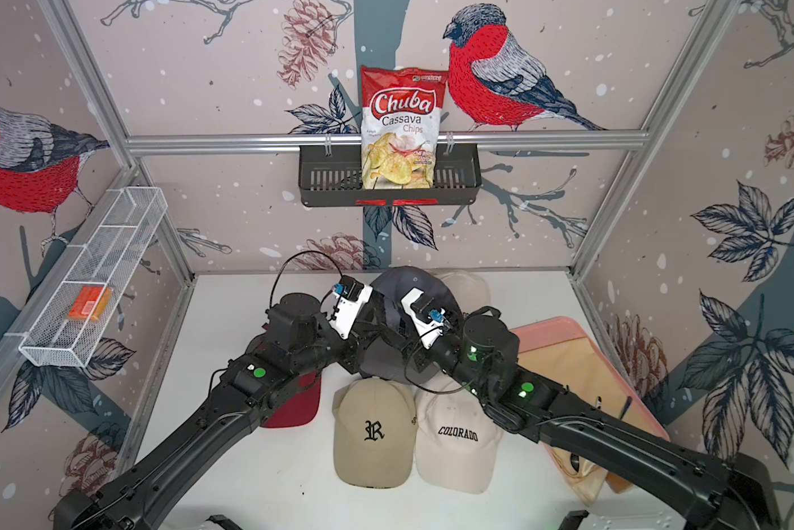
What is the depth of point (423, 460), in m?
0.877
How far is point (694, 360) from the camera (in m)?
0.852
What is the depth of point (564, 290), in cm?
120.4
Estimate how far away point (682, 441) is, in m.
0.890
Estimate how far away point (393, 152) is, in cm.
87.0
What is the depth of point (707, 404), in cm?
82.4
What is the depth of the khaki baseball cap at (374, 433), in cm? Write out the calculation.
Edges: (333, 433), (415, 433)
True size ≈ 17.8 cm
Size in the image = 415 − 333 = 82 px
Focal length ≈ 410 px
Depth = focal length × true size ÷ size in the image = 410 × 17.8 ÷ 82 = 89.0 cm
